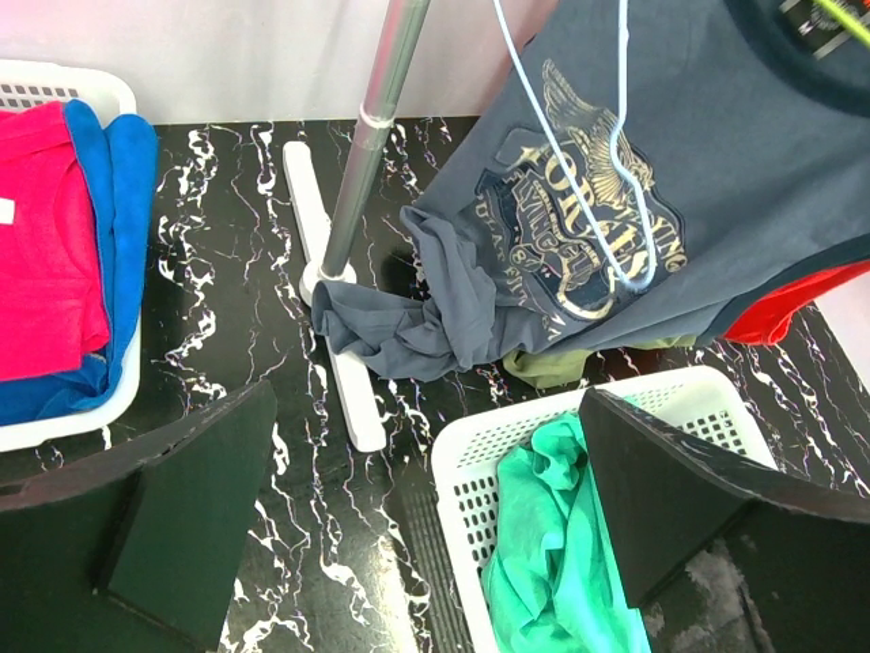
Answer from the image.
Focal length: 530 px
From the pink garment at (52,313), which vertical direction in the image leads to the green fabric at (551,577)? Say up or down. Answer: Down
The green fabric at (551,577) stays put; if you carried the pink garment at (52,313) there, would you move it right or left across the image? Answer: Right
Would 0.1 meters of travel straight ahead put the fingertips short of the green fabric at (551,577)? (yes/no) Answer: No
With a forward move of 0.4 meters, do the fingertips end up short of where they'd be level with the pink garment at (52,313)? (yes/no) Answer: No
